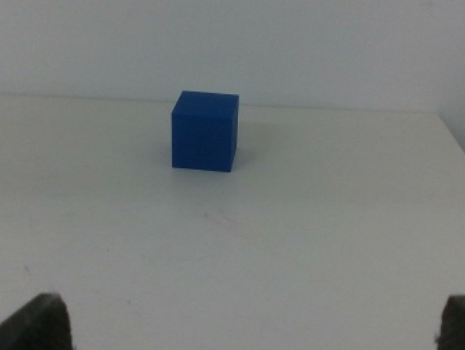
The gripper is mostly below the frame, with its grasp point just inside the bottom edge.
### Tell me the distance between the camera and the blue cube. In centimeters, please.
48.9 centimetres.

### Need to know: does aligning with the blue cube require a leftward move of the jaws? Return a boolean.
True

